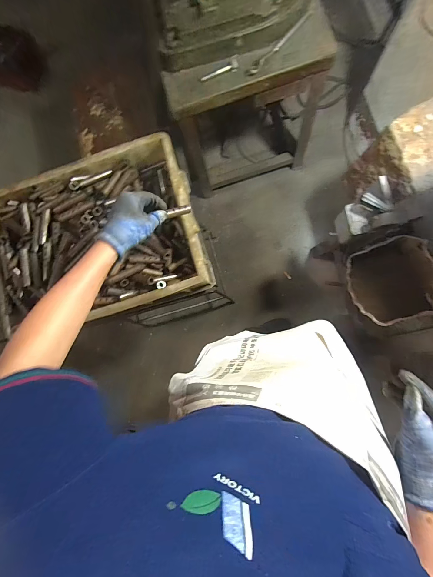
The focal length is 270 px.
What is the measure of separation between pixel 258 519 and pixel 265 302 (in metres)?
1.24

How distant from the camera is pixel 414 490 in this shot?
1.057ft

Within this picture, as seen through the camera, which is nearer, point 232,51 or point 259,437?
point 259,437

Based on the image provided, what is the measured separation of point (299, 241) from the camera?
52.88 inches

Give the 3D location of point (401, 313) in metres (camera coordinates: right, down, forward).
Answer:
(0.528, 0.073, 0.762)

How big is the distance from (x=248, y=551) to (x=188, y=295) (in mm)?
570

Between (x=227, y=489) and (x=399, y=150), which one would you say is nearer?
(x=227, y=489)

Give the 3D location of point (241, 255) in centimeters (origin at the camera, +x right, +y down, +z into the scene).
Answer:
(12.9, -17.2, 140.1)

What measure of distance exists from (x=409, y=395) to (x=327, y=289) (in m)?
1.00

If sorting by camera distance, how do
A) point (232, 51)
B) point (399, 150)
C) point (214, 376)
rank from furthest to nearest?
point (232, 51), point (399, 150), point (214, 376)

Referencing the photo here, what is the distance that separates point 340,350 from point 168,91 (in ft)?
2.88

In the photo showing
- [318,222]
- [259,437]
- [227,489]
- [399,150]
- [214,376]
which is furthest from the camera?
[318,222]

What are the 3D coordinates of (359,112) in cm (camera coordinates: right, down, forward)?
(67.2, -82.7, 125.3)

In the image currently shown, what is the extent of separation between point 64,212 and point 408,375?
0.69m

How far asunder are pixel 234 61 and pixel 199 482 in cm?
99.2

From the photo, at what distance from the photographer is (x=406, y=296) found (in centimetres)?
73.4

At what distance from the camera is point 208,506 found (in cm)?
16.9

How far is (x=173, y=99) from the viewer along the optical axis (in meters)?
0.82

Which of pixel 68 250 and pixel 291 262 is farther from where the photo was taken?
pixel 291 262

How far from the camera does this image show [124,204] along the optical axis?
40.6 cm

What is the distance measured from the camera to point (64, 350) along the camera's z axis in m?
0.34

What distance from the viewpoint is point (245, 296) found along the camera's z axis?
140.2cm

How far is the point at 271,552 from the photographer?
0.15 metres
